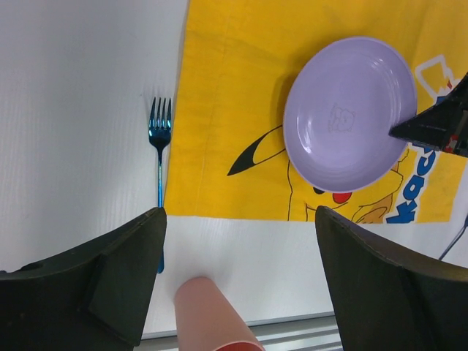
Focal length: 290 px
Query: Suppose a fan blew on the plate located at (353, 91) from the side that faces away from the centre of the picture. Which way would it get pushed, right or left?
1: left
2: right
Result: 1
Query: Should the camera pan right to bring the plate located at (353, 91) to the centre of the shot?
1: yes
2: no
Result: 1
